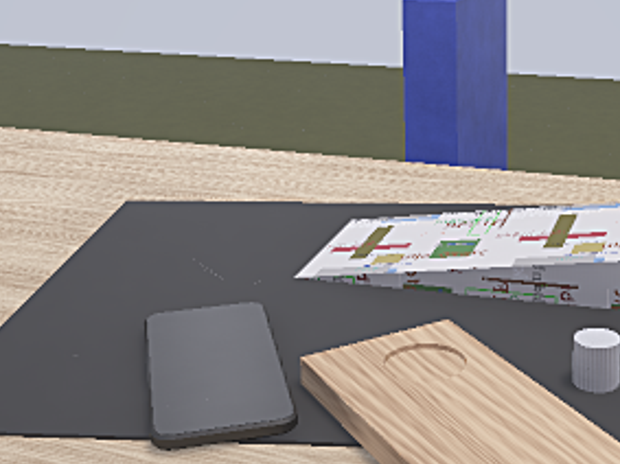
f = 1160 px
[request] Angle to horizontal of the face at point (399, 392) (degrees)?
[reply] 2 degrees
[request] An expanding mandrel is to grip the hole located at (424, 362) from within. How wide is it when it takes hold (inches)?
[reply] 1.7 inches
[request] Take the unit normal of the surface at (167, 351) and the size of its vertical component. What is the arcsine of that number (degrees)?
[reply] 90 degrees
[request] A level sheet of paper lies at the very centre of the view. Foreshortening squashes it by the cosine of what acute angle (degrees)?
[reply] 69 degrees
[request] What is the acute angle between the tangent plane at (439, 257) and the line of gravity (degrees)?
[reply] 82 degrees
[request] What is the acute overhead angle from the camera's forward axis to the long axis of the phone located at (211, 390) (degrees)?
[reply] 8 degrees
